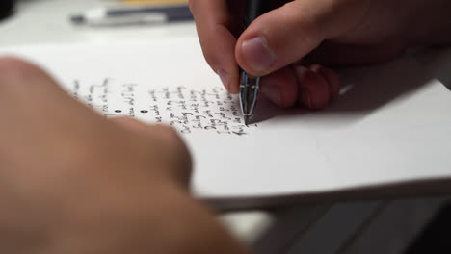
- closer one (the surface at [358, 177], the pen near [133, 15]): the surface at [358, 177]
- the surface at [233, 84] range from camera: 19.7 in
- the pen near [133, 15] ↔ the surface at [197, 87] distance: 7.1 in
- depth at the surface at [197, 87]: 20.6 in
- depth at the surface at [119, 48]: 22.8 in
